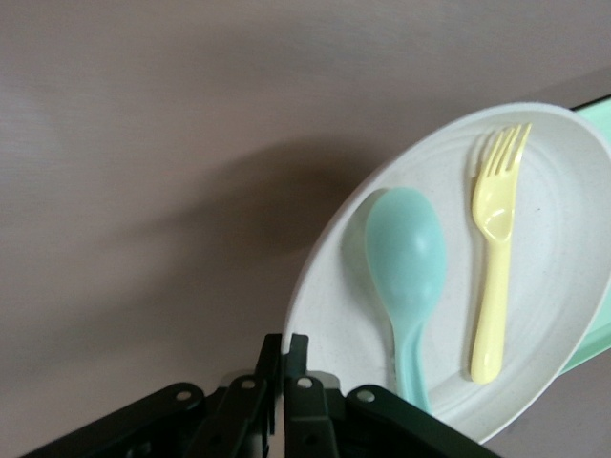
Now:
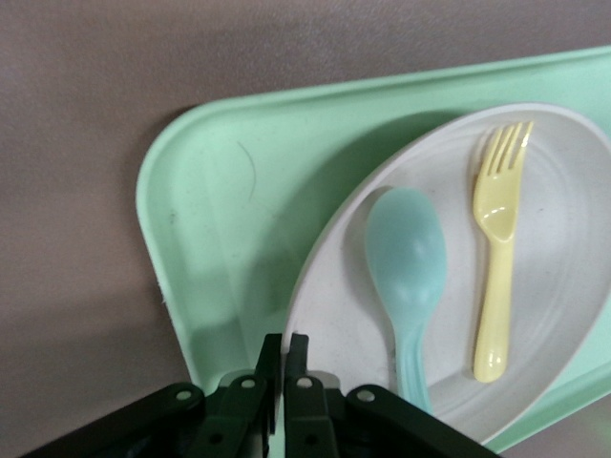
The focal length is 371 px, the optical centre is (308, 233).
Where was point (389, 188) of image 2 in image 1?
moved
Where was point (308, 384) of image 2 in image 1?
on the gripper
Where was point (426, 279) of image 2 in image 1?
moved
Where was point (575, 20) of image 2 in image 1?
out of view
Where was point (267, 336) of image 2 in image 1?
on the gripper
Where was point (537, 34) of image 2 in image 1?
out of view
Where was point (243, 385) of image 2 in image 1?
on the gripper
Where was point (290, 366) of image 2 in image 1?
on the gripper
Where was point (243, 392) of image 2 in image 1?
on the gripper
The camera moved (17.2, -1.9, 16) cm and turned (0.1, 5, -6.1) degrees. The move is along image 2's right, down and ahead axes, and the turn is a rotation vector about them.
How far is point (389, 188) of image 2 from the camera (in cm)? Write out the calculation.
In image 1: it moved, so can't triangulate
Estimated depth ≈ 15.4 cm
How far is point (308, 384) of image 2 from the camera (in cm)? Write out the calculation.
In image 1: it moves with the camera, so can't triangulate
Estimated depth ≈ 11.8 cm
